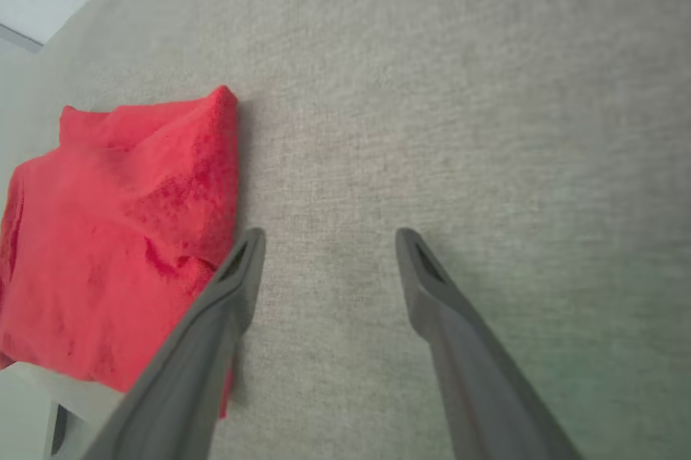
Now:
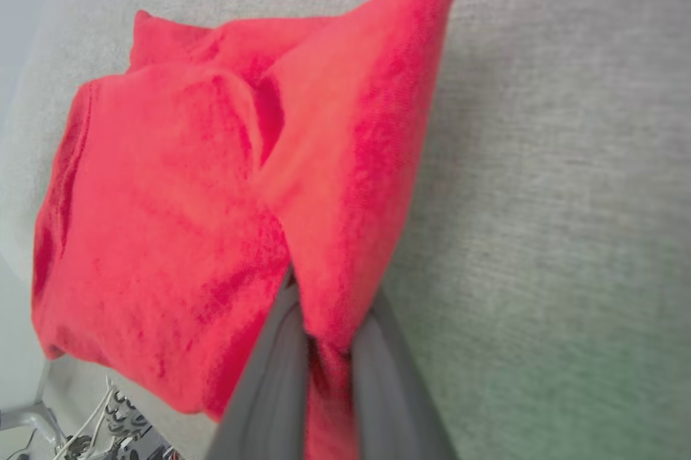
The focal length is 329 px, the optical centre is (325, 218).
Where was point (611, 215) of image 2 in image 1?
[397, 125]
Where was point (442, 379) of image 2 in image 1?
[323, 283]
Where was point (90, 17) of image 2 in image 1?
[51, 108]
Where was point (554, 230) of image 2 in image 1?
[367, 147]
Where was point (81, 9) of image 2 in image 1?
[44, 104]
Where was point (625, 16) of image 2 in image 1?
[384, 2]
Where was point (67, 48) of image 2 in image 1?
[34, 137]
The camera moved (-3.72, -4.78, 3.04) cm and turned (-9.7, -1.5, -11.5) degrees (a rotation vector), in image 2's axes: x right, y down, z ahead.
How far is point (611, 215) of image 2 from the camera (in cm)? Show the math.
Same point in image 1: (397, 125)
Lens distortion: too large to triangulate
Depth by eye ≈ 8.4 cm
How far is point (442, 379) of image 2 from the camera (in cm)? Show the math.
Same point in image 1: (323, 283)
Lens distortion: small
With the camera's turn undone = (323, 283) rotated by (9.7, 1.5, 11.5) degrees = (324, 226)
Disparity in y = 226 − 379 = -153 px
Pixels from centre = 226 − 218 = 8 px
Depth = (focal length × move down − pixels from centre × move ahead) / disparity = (329 × (-4.78) − 8 × 3.04) / (-153) = (-1572.62 − 24.32) / (-153) = -1596.94 / (-153) = 10.4 cm
